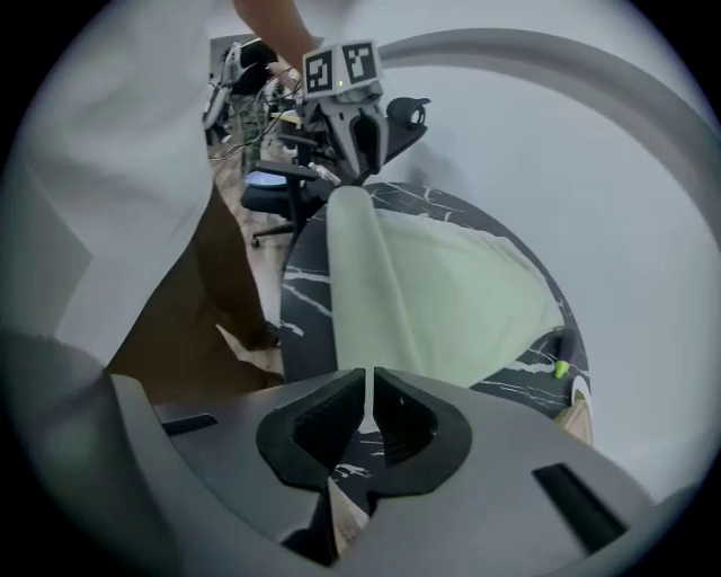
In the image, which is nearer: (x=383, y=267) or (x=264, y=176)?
(x=383, y=267)

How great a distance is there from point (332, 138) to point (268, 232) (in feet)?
3.40

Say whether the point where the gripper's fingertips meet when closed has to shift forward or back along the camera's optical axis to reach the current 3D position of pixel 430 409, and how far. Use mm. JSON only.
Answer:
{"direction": "back", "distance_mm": 52}

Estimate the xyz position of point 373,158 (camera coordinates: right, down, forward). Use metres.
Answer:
(0.011, -0.206, 0.234)

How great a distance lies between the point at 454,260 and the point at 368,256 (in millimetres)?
161

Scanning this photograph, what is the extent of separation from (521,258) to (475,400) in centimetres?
54.7

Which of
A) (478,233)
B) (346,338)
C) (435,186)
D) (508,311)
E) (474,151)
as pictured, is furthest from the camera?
(435,186)

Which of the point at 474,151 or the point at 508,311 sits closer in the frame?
the point at 508,311

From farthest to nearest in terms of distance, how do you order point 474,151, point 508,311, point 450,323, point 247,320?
point 474,151
point 247,320
point 508,311
point 450,323

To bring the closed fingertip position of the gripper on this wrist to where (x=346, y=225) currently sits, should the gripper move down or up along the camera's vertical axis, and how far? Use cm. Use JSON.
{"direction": "up", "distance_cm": 14.0}

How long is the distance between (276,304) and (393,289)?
858 millimetres

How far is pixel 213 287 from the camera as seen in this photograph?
283 mm

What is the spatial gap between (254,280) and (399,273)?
16.20 inches

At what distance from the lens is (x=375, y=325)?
6.58 inches

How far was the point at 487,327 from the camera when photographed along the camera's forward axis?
0.690ft

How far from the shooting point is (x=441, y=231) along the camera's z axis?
320 mm

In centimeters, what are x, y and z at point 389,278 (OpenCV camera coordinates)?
(2.7, -0.9, 19.9)

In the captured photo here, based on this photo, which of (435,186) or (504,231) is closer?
(504,231)

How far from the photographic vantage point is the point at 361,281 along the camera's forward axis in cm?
19.2

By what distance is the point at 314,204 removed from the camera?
72.6cm

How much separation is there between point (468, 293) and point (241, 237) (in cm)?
44.1

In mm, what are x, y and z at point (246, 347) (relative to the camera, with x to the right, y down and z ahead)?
(-509, 257, 607)

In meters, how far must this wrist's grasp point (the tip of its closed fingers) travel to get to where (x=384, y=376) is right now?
0.02

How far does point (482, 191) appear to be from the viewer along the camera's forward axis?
2.065 ft

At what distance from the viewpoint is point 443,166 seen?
2.557ft

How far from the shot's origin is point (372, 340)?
158 millimetres

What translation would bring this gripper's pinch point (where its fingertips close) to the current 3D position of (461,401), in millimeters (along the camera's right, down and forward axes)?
(46, -5, -49)
